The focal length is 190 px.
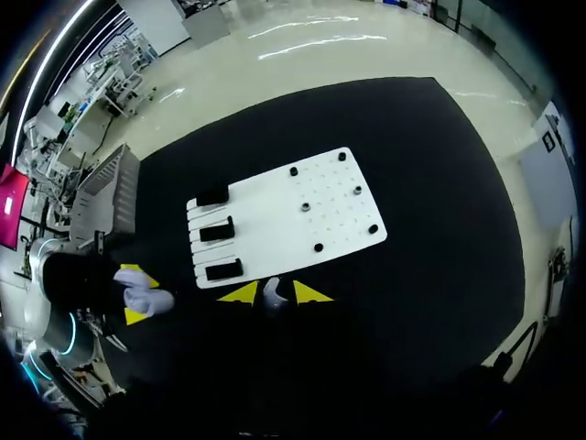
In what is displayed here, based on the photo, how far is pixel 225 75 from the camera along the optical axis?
1.730 m

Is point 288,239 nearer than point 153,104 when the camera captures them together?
Yes

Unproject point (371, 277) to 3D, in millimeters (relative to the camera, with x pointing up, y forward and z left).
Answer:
(-86, 235, -122)

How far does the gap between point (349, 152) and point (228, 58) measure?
2.681 meters

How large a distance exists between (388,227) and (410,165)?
120 mm

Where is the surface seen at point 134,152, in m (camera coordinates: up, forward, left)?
(0.718, 1.692, 1.727)

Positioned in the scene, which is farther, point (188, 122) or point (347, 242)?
point (188, 122)

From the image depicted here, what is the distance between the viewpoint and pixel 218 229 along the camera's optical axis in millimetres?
273

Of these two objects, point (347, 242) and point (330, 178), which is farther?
point (330, 178)

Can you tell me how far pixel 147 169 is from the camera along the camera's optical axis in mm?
394

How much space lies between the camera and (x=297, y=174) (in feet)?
0.966

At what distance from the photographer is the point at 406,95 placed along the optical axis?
30.6 cm

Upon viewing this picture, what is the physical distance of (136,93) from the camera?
2.283m

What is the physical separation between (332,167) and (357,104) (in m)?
0.165

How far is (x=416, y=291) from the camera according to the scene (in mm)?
212

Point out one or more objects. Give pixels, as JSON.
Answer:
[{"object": "small pale earbud", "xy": [273, 292]}]

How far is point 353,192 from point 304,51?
7.321 ft

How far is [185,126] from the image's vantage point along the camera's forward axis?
5.149 ft
